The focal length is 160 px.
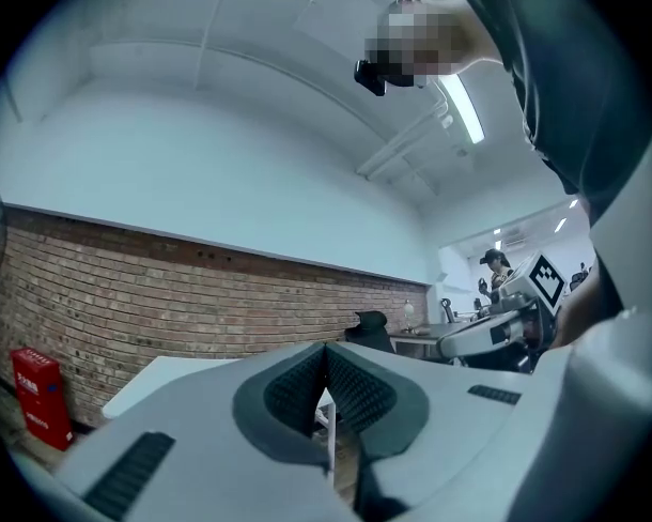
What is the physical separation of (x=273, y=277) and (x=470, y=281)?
15.585 feet

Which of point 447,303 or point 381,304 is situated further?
point 447,303

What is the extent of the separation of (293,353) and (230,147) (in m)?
1.536

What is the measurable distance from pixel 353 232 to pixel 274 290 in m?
0.940

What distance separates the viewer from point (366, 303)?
1.634m

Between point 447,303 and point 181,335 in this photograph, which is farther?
point 447,303

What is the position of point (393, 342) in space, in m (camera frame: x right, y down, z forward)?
(0.795, 0.952, 1.680)

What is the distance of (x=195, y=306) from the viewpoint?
2.626 feet

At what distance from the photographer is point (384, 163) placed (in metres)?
1.814

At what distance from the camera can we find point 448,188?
8.109 ft

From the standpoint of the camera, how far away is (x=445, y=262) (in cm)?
264.4

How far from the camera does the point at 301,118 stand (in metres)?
1.510

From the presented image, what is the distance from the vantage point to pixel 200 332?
77.8cm

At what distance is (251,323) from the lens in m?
0.975

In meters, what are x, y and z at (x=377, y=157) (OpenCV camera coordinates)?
(0.637, -1.271, 1.749)

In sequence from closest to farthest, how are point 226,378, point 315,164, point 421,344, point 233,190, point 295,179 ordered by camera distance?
point 226,378 → point 233,190 → point 295,179 → point 315,164 → point 421,344

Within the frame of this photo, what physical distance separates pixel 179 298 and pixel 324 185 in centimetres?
151.3
